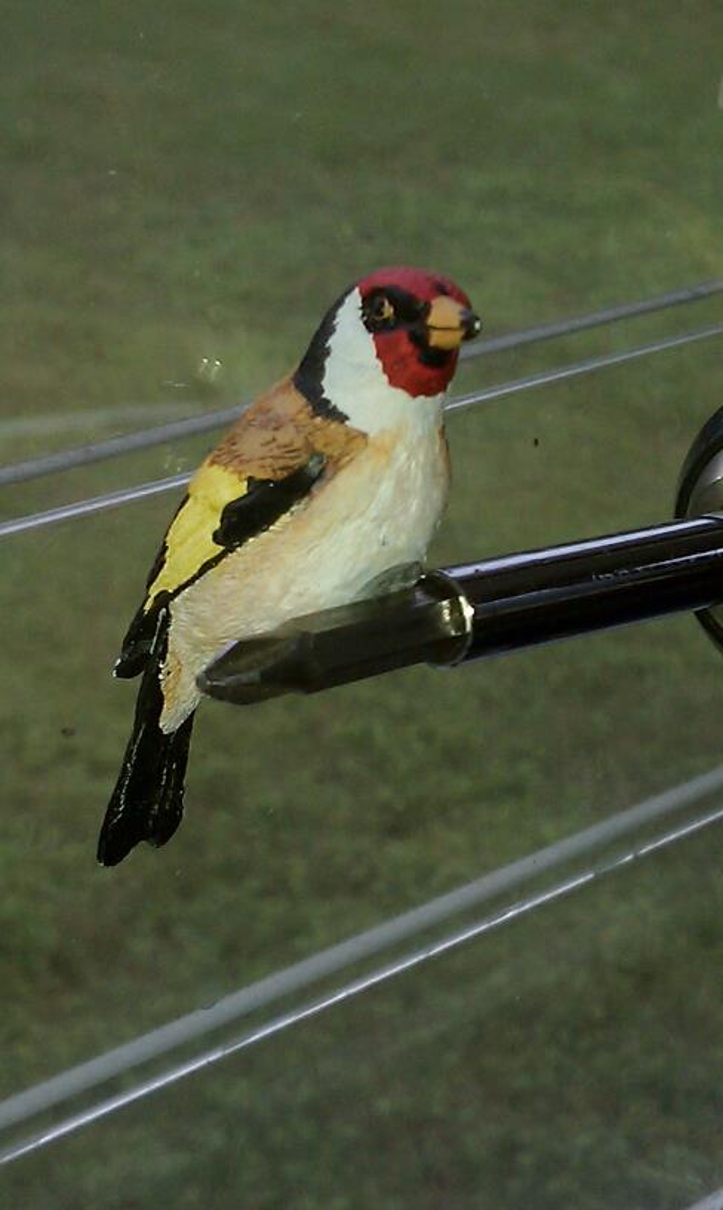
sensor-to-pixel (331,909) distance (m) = 0.603
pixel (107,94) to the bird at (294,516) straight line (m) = 0.177
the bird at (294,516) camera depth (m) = 0.411
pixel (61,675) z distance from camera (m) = 0.551
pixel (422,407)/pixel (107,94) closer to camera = pixel (422,407)
